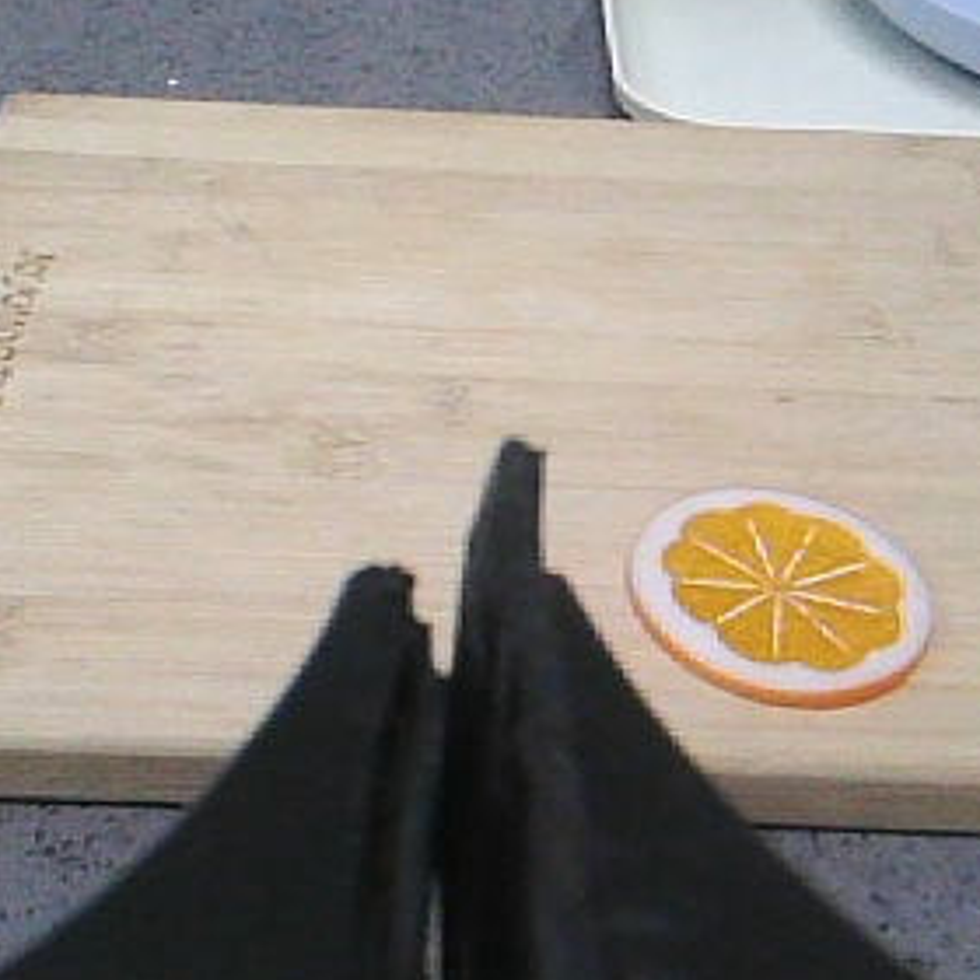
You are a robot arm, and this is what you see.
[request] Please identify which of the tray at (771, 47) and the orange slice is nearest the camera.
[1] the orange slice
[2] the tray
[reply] 1
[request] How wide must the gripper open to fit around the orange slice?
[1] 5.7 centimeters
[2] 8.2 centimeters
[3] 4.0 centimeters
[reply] 1
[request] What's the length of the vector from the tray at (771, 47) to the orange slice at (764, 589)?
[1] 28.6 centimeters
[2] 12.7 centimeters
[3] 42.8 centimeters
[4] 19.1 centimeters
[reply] 1
